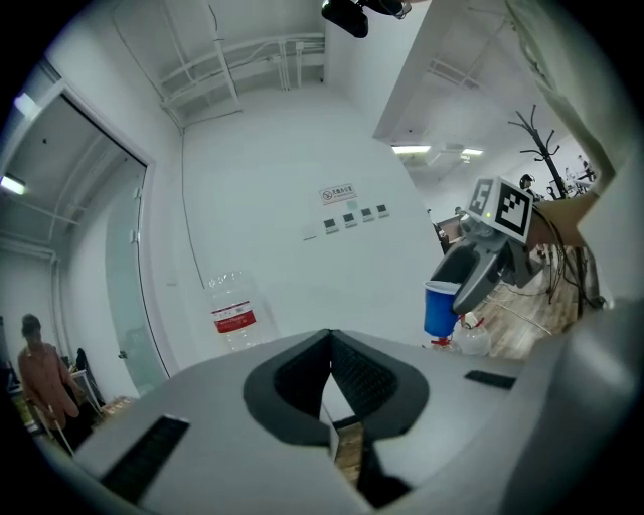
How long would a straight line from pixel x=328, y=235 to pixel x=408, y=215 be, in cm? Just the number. 62.5
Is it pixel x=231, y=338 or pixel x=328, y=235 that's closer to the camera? pixel x=231, y=338
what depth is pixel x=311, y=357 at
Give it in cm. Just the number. 8.2
